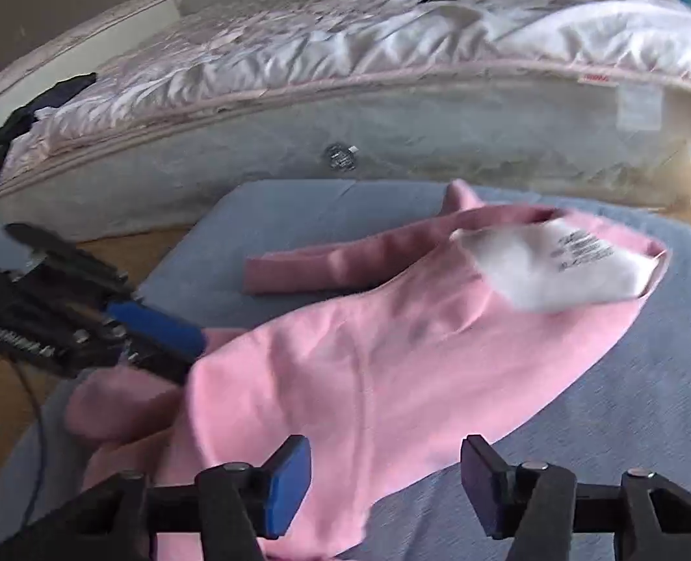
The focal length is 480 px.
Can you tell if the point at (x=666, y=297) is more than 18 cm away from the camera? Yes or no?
Yes

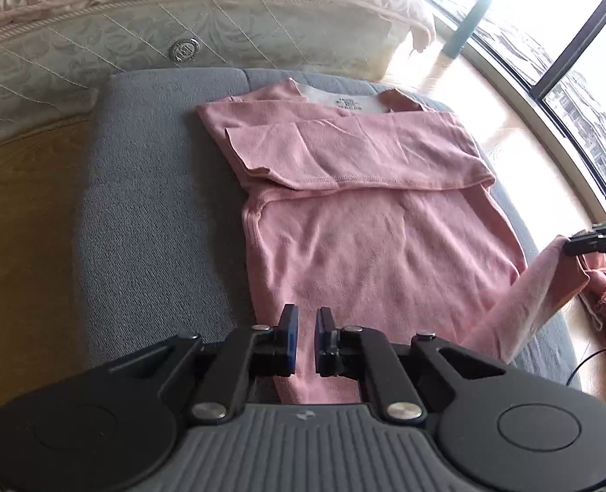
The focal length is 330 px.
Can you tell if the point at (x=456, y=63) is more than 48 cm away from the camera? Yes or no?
Yes

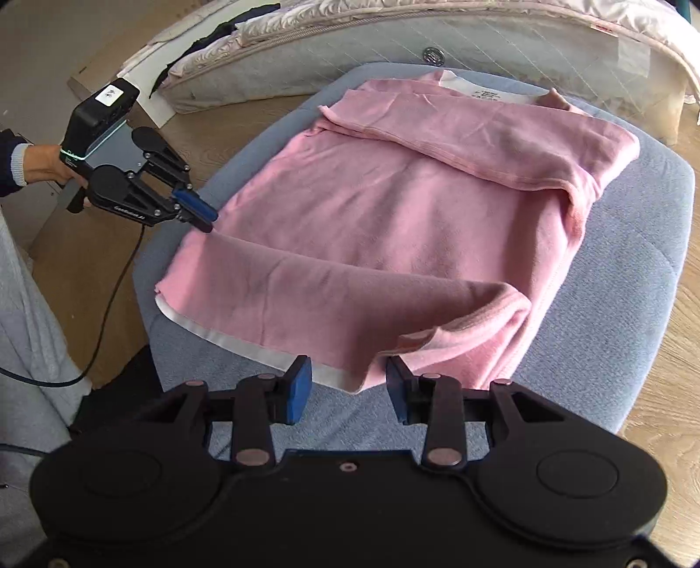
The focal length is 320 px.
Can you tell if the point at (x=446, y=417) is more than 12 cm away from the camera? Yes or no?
No

